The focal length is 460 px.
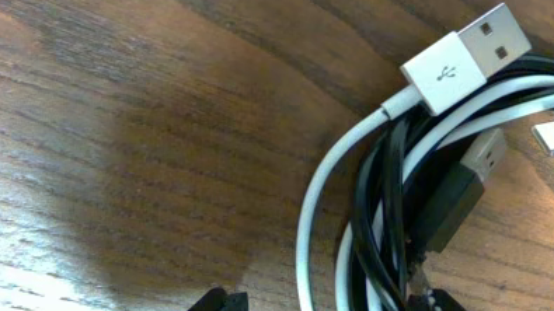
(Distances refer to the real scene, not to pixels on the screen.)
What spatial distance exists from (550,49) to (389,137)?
0.053 meters

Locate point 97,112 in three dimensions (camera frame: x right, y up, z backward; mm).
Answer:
(-36, 9, -96)

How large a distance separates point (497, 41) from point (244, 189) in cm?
6.6

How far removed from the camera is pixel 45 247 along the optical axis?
3.90 inches

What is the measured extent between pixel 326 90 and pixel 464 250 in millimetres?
59

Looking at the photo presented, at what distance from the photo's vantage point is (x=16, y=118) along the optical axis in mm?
94

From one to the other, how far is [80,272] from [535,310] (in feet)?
0.402

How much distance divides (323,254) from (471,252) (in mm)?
43

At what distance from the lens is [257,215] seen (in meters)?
0.106

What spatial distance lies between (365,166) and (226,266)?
40 millimetres

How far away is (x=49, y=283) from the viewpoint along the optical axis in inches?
3.96

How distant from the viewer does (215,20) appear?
97 millimetres

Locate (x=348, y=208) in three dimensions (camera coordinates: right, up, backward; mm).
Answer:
(18, -13, -110)

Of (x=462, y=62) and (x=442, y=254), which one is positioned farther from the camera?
(x=442, y=254)

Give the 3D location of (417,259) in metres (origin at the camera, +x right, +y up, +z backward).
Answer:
(0.034, -0.025, -0.108)

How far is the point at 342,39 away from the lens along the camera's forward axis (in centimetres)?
10.3

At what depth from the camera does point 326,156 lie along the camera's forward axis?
4.19 inches

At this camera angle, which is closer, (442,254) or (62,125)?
(62,125)

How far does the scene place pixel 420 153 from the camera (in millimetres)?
104

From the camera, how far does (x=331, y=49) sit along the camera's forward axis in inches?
4.04
